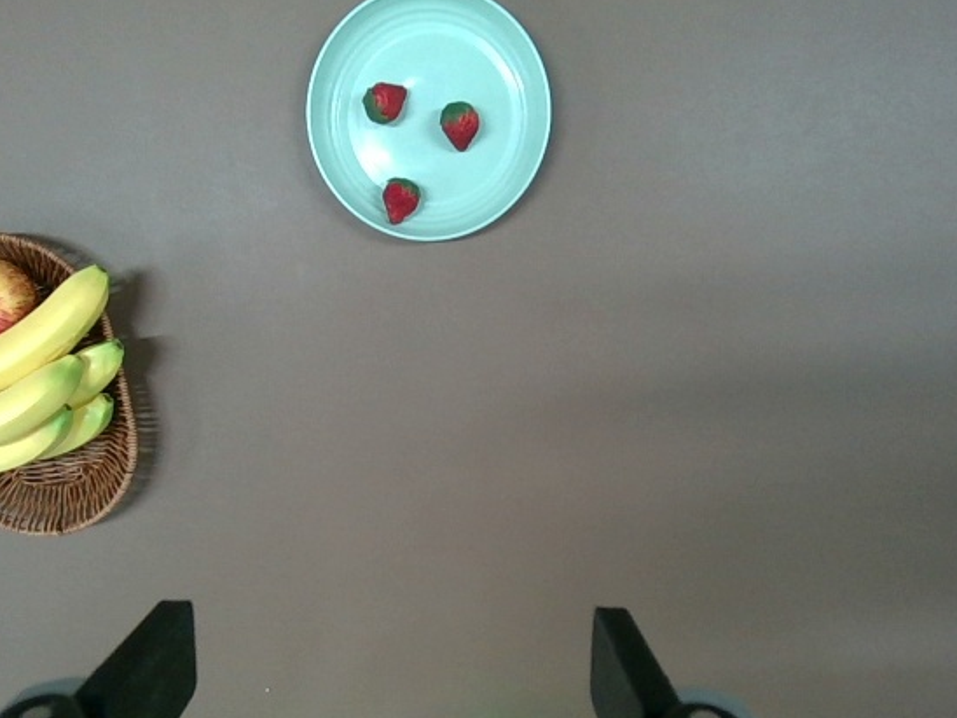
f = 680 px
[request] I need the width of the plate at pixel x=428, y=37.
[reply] 199 mm wide.
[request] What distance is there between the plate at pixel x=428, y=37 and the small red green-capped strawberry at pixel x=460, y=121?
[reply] 79 mm
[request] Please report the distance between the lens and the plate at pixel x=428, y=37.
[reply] It's about 552 mm away.
